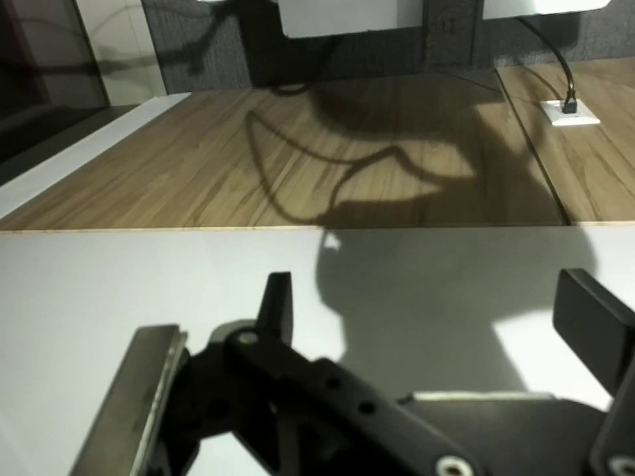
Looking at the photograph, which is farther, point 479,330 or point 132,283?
point 132,283

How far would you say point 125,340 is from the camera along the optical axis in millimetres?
560

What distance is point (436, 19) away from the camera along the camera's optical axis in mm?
432

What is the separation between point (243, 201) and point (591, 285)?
72.6 centimetres

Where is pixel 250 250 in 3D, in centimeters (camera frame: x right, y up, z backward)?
(-9.4, -1.7, -68.9)

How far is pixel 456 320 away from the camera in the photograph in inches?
19.64

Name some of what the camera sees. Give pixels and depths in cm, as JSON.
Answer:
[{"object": "plugged outlet", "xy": [568, 119], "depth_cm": 94.0}]

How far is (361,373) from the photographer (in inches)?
17.90

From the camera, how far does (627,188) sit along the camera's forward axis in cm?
68.5

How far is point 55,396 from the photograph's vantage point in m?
0.499

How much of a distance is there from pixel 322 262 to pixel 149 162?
62.7 centimetres

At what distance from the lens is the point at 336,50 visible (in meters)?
1.463

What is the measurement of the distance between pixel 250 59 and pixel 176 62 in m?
0.252

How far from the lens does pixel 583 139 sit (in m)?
0.851

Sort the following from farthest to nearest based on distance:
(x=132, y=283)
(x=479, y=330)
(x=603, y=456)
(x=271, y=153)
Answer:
(x=271, y=153), (x=132, y=283), (x=479, y=330), (x=603, y=456)

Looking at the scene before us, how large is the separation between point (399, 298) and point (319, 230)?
0.663ft

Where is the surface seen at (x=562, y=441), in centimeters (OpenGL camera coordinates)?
(4.3, -3.6, -8.3)

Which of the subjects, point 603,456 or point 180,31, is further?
point 180,31
